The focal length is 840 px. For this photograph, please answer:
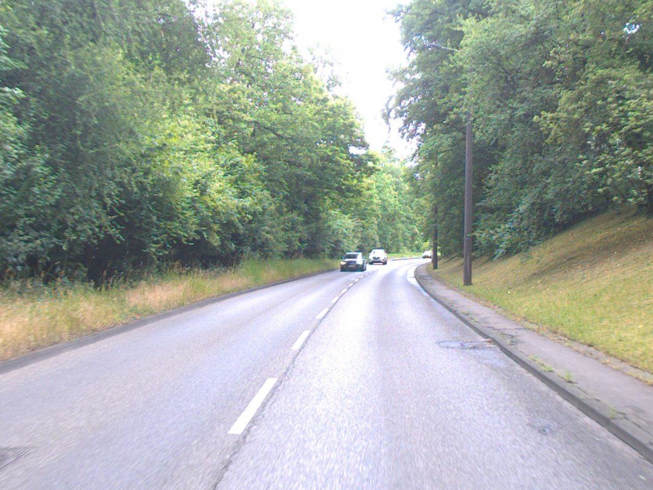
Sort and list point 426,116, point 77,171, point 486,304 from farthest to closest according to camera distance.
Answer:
1. point 426,116
2. point 486,304
3. point 77,171

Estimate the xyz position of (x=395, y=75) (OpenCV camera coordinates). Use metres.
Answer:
(4.23, -9.82, 51.20)

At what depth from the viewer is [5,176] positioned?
14.4m

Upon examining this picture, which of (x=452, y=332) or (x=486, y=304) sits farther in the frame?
(x=486, y=304)

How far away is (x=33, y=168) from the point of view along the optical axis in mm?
14930

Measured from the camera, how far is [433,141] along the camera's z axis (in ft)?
153

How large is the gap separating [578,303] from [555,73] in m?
11.7

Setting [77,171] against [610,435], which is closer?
[610,435]

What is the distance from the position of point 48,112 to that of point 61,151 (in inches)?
32.4

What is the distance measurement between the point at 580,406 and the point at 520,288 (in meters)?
17.5

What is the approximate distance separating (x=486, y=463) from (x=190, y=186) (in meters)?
18.4

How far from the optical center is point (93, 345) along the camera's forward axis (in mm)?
13550

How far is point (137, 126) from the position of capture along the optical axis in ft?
53.2

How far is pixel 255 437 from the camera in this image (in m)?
7.05

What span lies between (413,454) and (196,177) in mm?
17682

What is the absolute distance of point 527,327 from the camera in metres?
16.1

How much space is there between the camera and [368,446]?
22.0ft

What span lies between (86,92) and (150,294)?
4.98 meters

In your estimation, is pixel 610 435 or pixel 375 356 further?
pixel 375 356

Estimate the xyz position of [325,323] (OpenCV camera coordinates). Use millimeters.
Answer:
(-17, 1606, 18015)

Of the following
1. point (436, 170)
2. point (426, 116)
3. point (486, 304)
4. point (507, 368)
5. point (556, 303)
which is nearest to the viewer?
point (507, 368)

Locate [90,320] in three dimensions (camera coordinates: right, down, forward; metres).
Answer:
(-4.07, 1.24, 14.78)

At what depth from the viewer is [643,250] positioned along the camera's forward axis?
71.6ft
